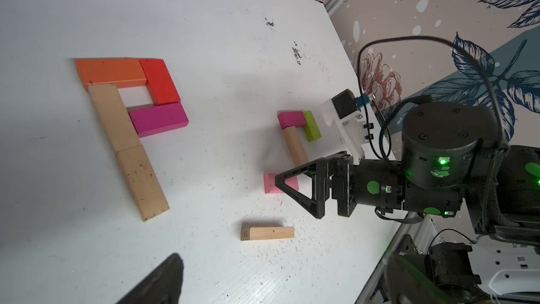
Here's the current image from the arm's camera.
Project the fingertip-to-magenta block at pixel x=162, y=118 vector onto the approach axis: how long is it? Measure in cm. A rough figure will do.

18

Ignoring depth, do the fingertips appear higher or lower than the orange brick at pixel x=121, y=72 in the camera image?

lower

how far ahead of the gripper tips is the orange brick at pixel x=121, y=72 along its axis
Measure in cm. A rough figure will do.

19

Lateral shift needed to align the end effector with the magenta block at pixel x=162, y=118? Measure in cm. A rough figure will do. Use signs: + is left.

15

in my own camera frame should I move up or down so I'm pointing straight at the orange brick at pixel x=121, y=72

up

